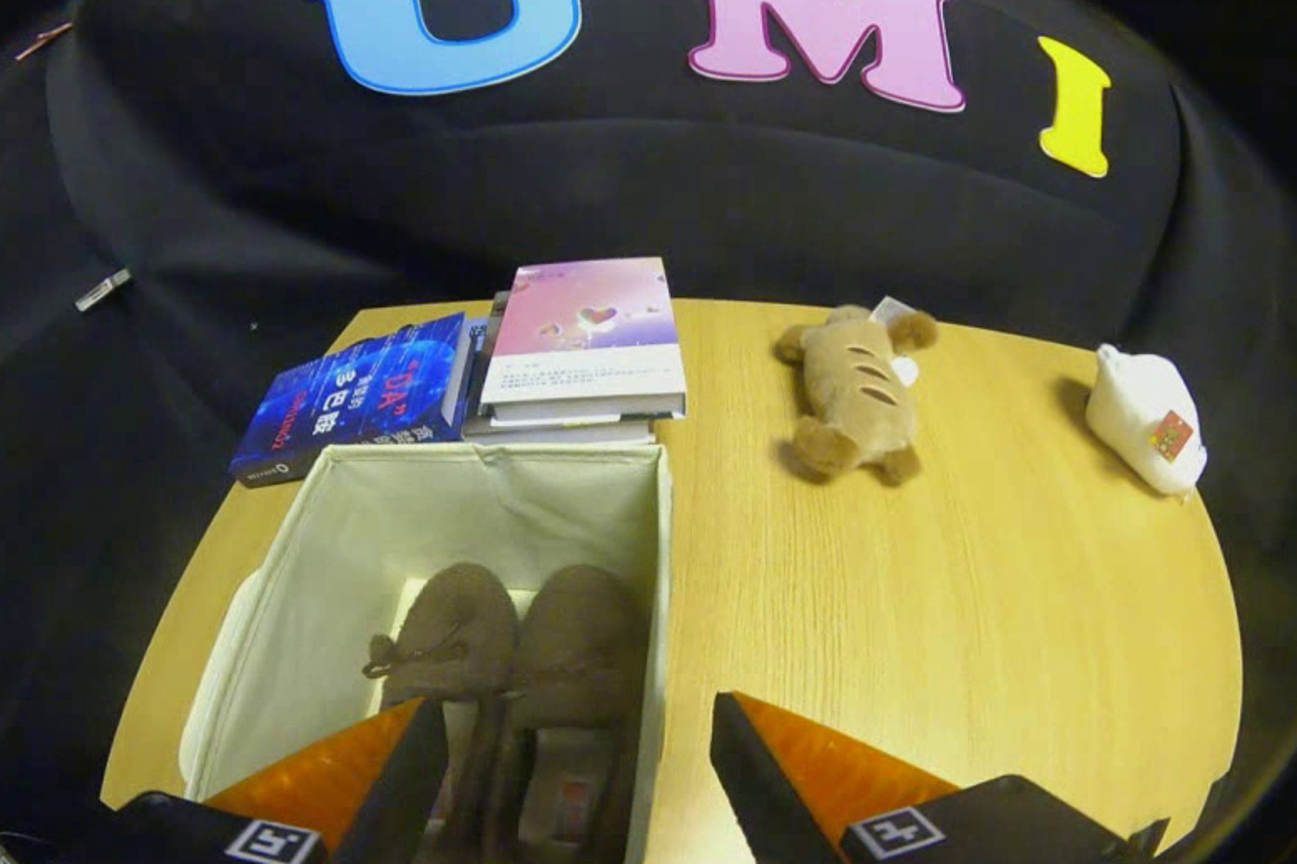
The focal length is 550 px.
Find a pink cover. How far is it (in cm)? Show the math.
Pixel: (584, 340)
Edge pixels: (490, 347), (678, 336)
Apparent span = √((678 − 490)² + (347 − 336)²) = 188 px
Physical span ≈ 16.1 cm
Distance = focal length × physical span ÷ apparent span = 550 × 16.1 ÷ 188 = 47.1 cm
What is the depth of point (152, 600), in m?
0.70
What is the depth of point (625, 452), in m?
0.26
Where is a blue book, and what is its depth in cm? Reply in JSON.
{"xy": [358, 391], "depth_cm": 52.3}
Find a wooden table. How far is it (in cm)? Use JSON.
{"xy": [970, 609], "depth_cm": 33.5}
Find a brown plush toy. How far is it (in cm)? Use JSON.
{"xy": [856, 391], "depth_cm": 41.7}
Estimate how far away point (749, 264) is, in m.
0.64
